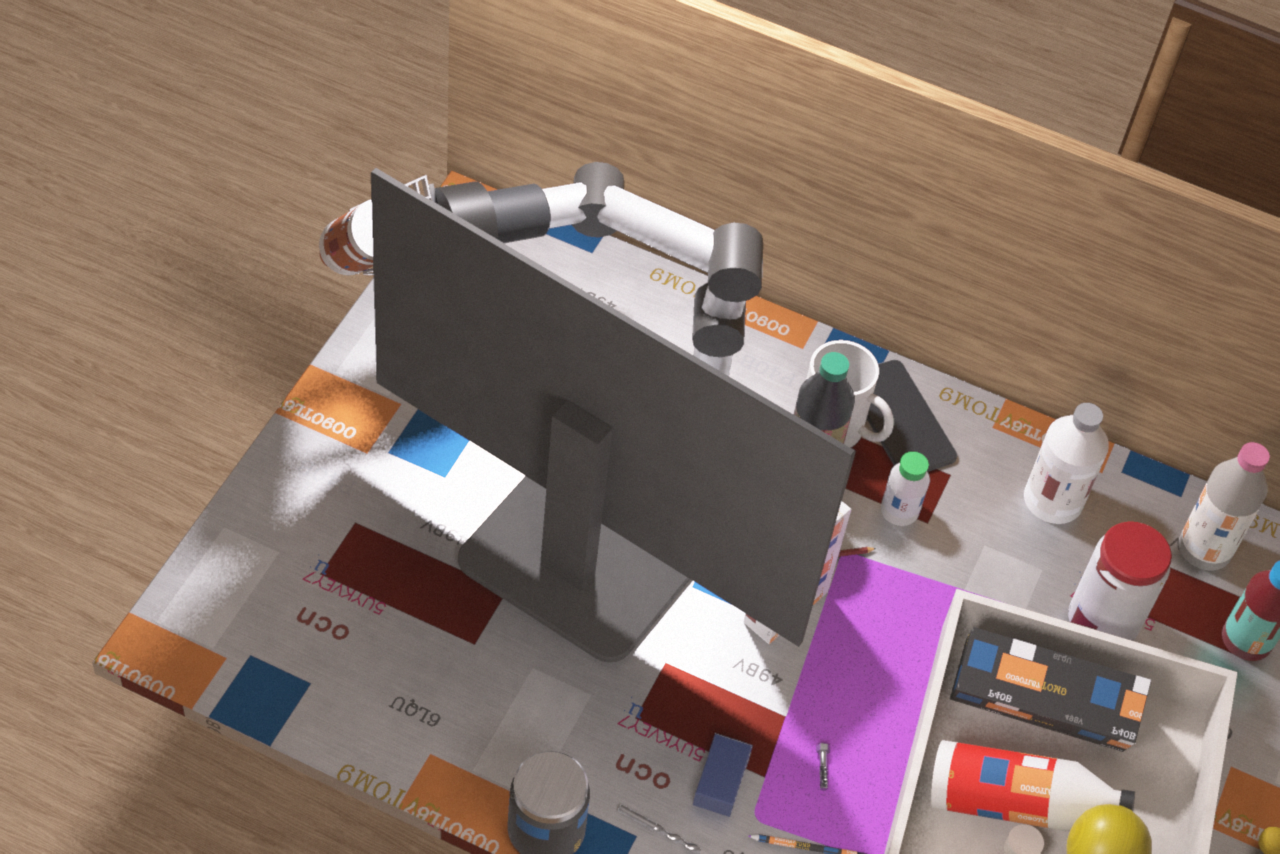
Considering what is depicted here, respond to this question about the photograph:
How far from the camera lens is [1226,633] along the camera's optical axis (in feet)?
7.772

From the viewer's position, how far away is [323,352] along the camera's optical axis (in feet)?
8.237

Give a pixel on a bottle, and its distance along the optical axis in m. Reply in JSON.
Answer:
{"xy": [1018, 786], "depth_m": 2.156}

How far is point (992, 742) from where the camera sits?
2277 millimetres

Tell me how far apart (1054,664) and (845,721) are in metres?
0.223

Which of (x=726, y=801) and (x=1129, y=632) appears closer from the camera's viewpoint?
(x=726, y=801)

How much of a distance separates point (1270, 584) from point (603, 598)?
700 millimetres

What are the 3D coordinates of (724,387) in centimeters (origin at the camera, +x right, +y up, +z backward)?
(7.6, 3.6, -197.9)

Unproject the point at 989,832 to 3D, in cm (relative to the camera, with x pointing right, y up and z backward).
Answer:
(35.4, -41.1, -221.6)

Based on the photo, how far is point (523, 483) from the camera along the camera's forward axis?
2414 mm

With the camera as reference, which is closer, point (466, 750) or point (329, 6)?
point (466, 750)

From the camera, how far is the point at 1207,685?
7.497ft

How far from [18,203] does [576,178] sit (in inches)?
68.30

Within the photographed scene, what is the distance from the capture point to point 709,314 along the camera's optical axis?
2.315 meters

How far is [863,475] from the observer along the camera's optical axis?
97.24 inches

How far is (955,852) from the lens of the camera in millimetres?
2200

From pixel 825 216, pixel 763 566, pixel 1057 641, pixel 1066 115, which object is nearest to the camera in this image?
pixel 763 566

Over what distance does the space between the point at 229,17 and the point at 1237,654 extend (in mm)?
2469

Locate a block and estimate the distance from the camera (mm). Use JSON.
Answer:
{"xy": [722, 775], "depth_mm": 2202}
